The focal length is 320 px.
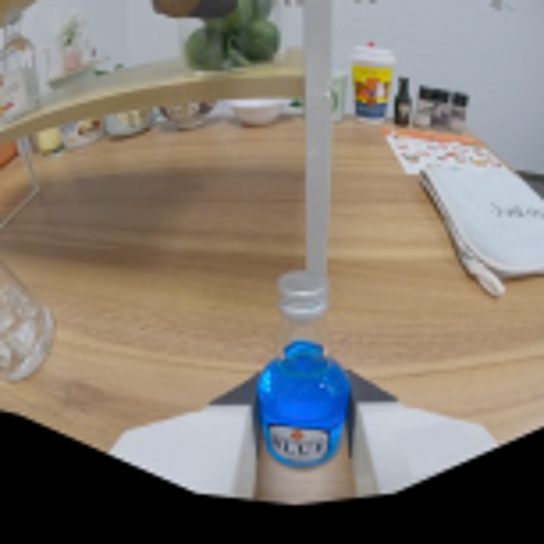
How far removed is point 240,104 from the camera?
528 mm

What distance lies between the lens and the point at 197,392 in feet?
0.60

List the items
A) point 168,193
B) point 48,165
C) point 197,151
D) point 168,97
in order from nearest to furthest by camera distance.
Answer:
1. point 168,97
2. point 168,193
3. point 197,151
4. point 48,165

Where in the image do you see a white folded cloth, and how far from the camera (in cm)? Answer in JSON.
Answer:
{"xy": [510, 222], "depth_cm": 25.1}

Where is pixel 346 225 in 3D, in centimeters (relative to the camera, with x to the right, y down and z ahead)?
(7.3, -4.4, 29.6)

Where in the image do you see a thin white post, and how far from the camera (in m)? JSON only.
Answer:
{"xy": [314, 58], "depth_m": 0.102}

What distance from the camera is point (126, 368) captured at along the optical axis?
0.19 m

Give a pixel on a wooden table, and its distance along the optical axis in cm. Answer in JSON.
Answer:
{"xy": [236, 243], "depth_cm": 28.5}

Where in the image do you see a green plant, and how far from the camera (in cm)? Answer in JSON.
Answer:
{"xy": [243, 26], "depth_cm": 11.0}

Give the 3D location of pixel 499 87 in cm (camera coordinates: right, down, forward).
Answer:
(155.5, -120.8, 139.8)

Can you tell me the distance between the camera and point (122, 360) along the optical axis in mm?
198

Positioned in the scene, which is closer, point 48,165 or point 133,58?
point 48,165

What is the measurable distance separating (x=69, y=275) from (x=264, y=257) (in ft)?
0.65

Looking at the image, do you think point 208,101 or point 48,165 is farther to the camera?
point 48,165

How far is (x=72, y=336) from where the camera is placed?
0.693 ft

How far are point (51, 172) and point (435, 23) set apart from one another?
6.788 feet

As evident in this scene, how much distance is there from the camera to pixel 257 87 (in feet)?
0.38

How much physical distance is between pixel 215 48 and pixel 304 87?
5.0 cm

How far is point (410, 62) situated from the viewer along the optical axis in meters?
1.45

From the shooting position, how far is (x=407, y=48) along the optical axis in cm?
138.3

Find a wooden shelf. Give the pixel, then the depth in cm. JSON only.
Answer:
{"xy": [112, 101], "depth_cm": 12.4}

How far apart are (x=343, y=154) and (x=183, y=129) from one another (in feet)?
1.08
